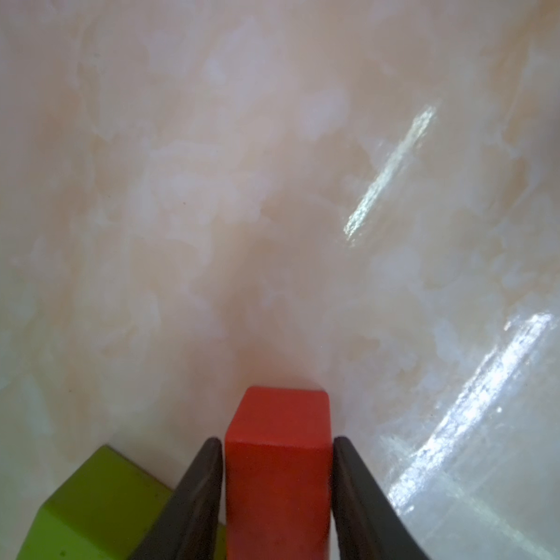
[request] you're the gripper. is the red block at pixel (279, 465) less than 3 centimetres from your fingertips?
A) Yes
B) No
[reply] A) Yes
